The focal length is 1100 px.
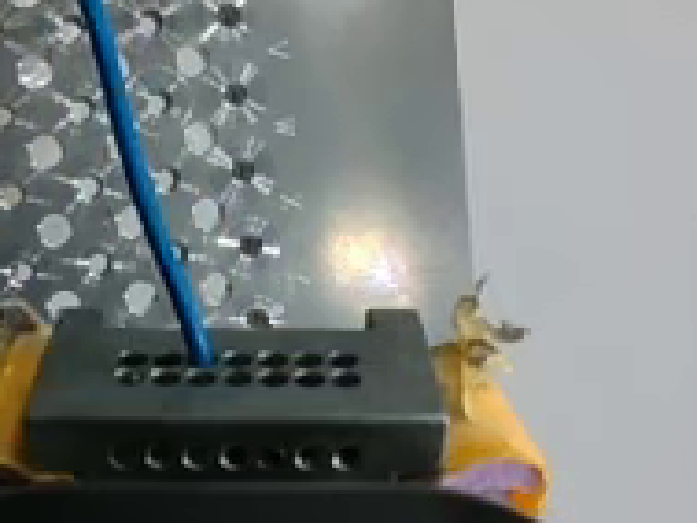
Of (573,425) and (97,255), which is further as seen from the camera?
(573,425)

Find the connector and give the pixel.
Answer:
(219, 395)

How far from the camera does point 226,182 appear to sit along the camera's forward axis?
290 mm

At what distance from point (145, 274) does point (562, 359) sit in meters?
0.128

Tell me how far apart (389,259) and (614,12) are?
97 millimetres

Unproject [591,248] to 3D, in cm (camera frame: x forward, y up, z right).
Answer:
(33.2, 0.4, 7.0)

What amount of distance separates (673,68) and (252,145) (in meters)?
0.128

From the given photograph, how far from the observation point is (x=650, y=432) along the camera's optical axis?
0.344m

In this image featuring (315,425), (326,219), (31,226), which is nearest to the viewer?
(315,425)

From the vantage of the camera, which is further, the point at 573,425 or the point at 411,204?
the point at 573,425

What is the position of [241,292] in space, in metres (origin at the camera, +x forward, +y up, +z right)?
(0.293, -0.008, -0.029)

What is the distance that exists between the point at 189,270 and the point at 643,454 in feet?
0.500

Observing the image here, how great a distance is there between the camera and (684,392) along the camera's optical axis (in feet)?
1.134

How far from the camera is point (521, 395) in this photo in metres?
0.331

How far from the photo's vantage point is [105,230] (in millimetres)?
282

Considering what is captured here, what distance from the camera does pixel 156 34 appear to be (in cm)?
28.3

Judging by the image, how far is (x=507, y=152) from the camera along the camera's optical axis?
1.052 feet

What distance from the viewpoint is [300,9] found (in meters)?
0.293
